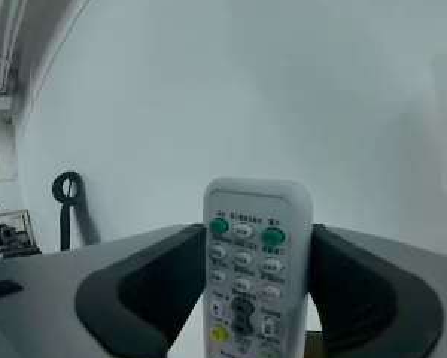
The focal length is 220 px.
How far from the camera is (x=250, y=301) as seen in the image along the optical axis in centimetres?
11.6

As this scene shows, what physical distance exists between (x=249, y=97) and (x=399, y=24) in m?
0.331

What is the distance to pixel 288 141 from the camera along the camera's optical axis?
427 mm

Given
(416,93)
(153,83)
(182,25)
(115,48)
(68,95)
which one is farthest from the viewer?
(68,95)

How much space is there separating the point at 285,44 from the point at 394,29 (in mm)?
212

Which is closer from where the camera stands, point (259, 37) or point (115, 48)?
point (259, 37)

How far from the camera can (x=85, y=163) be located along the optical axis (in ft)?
3.735

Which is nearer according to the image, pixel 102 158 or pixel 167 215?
pixel 167 215

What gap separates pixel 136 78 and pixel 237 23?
1.471 ft

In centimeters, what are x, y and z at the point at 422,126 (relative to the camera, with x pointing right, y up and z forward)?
(31.5, 6.6, 27.1)

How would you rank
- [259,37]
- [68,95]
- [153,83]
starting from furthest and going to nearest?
[68,95]
[153,83]
[259,37]

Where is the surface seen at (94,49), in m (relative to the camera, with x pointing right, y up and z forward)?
(-0.685, 0.608, 0.962)

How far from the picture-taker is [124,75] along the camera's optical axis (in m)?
0.780

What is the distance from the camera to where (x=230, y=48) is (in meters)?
0.468

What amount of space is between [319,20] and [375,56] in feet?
0.427

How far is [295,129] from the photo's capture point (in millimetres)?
412

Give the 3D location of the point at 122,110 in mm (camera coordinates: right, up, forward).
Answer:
(-390, 241, 811)

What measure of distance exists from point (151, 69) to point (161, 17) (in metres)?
0.179

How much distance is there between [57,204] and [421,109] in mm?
2098

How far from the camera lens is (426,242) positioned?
0.993ft

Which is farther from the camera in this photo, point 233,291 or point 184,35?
point 184,35

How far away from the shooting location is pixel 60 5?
1.573 metres

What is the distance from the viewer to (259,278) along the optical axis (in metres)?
0.111
